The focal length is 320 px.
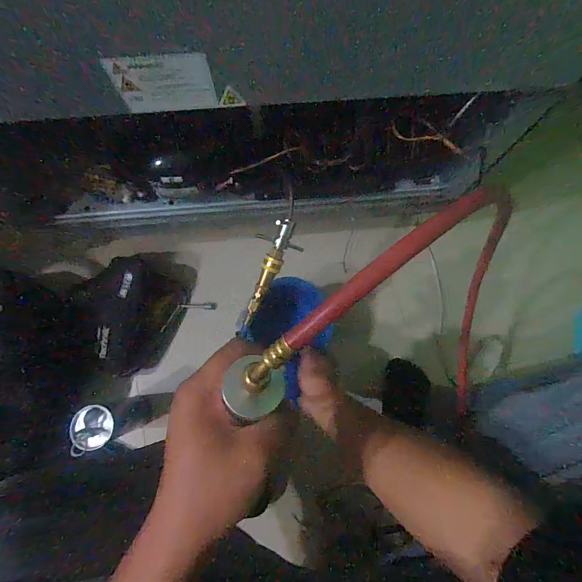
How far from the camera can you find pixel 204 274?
706 millimetres

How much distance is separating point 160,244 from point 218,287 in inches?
6.05

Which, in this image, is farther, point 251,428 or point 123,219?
point 123,219

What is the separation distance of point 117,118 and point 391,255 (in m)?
0.503

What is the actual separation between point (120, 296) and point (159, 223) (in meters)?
0.161

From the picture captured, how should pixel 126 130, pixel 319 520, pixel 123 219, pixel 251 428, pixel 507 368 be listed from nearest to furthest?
pixel 251 428 < pixel 319 520 < pixel 126 130 < pixel 123 219 < pixel 507 368

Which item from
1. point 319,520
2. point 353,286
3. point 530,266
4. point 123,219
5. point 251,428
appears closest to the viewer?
point 353,286

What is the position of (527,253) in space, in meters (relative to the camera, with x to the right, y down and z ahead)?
(0.538, -0.086, 0.720)

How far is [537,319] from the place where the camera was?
72.6cm

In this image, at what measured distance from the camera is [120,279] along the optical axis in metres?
0.610

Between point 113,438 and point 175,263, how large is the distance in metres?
0.339

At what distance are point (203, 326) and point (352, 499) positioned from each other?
47.9 cm

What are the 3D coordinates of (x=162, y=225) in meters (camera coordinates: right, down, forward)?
(-0.257, -0.131, 0.632)

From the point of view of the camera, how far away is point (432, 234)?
0.151 metres

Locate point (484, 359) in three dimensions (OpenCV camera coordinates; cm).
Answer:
(40.6, 14.3, 66.1)

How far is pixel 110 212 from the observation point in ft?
1.836

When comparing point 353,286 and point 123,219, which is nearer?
point 353,286

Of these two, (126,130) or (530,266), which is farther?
(530,266)

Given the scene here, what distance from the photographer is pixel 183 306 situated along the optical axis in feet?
2.293

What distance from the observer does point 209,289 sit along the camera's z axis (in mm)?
716

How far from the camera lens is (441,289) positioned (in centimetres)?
69.7

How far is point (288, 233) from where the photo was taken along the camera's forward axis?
411mm
